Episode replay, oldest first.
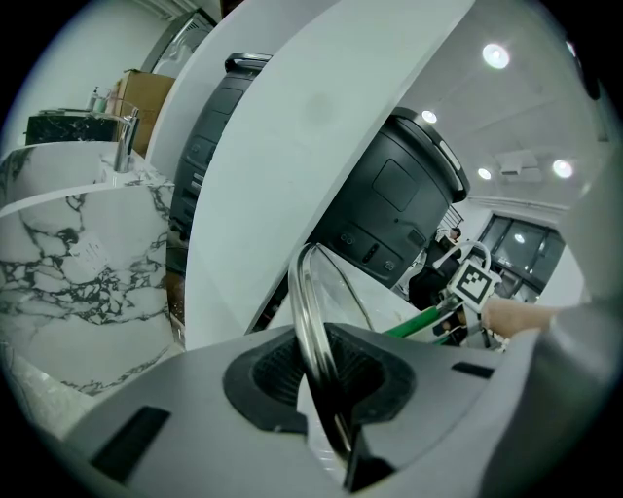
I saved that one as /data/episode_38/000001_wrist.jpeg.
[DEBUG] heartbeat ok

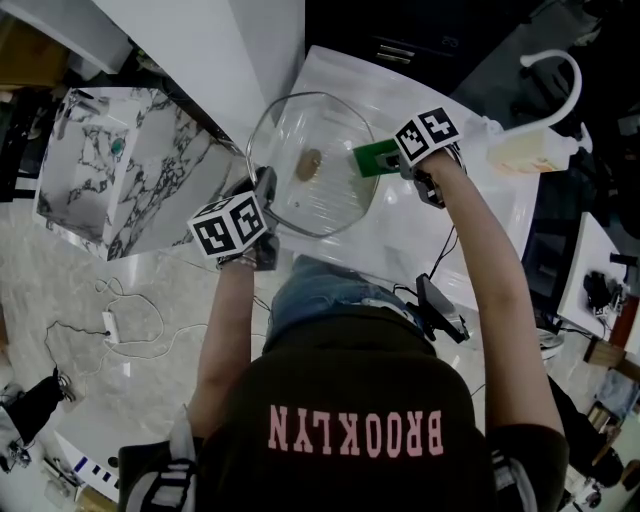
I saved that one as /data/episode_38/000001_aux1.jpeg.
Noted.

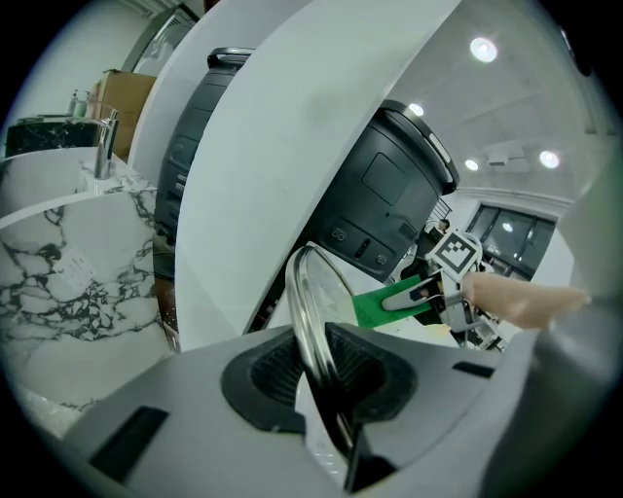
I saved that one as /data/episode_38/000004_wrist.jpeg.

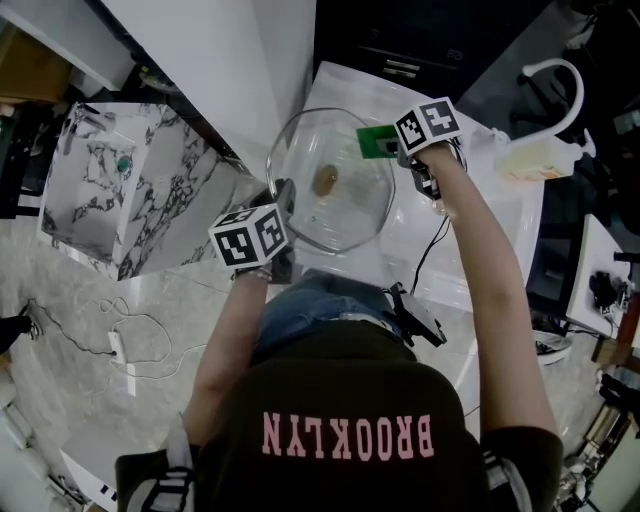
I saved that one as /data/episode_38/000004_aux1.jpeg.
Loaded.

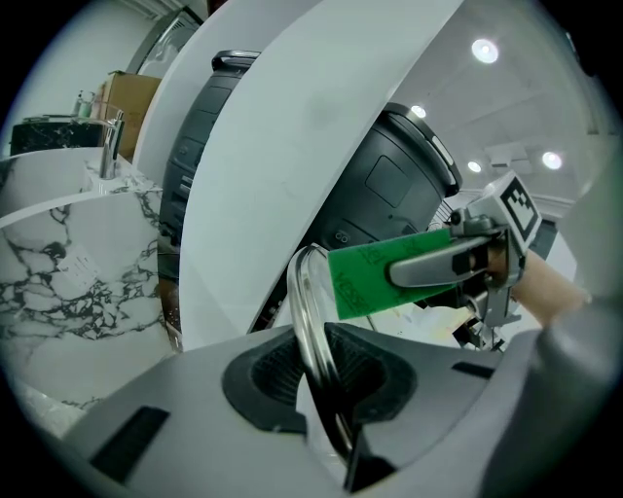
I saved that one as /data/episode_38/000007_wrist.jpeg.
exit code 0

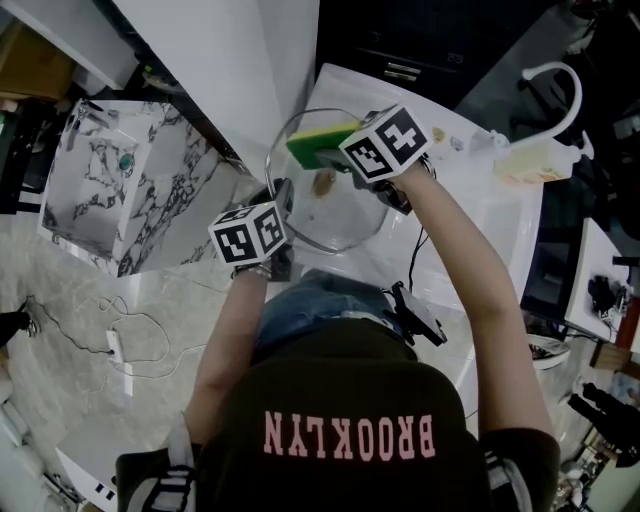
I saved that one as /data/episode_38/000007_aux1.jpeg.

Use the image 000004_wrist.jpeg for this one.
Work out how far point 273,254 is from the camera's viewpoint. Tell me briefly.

Looking through the camera, point 273,254 is about 0.221 m away.

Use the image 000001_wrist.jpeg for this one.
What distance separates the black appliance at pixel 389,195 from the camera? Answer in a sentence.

From where the picture was taken, the black appliance at pixel 389,195 is about 0.448 m away.

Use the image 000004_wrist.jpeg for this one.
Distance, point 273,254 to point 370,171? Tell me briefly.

The straight-line distance between point 273,254 and point 370,171 is 0.414 m.

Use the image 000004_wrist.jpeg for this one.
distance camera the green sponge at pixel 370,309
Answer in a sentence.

The distance between the lens and the green sponge at pixel 370,309 is 0.261 m.

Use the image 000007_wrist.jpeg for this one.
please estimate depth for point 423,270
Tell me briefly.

The camera sees point 423,270 at a depth of 0.110 m.

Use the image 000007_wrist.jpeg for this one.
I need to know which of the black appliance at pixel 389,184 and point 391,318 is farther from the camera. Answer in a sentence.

From the camera's viewpoint, the farther of the black appliance at pixel 389,184 and point 391,318 is the black appliance at pixel 389,184.

